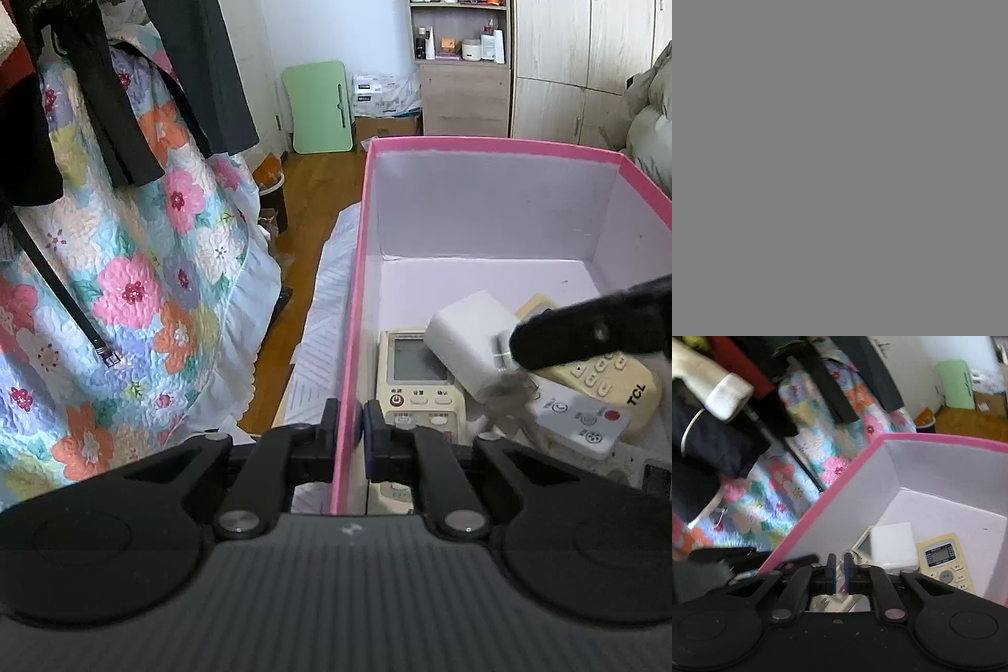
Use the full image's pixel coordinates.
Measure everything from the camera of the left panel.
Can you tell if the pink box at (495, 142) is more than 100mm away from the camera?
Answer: yes
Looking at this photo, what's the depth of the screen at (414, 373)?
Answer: 232mm
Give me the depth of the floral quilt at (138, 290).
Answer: 685mm
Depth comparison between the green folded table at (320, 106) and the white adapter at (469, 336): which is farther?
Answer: the green folded table
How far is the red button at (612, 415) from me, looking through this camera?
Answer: 163mm
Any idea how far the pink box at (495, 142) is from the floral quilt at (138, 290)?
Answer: 674mm
